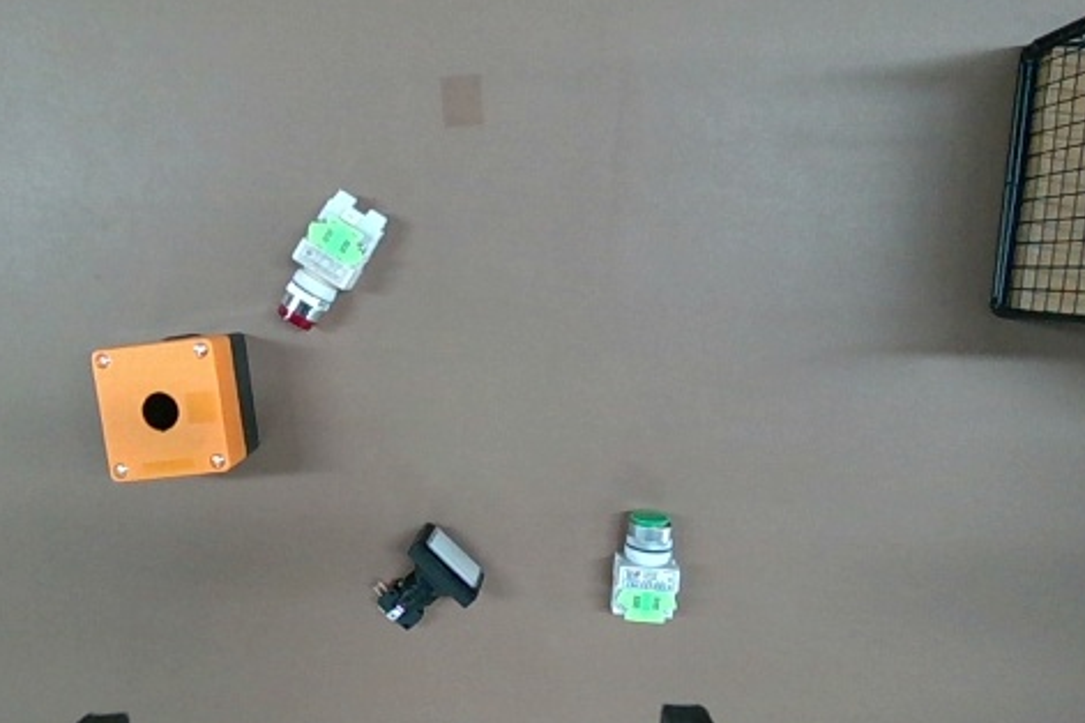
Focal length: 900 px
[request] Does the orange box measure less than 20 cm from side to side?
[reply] yep
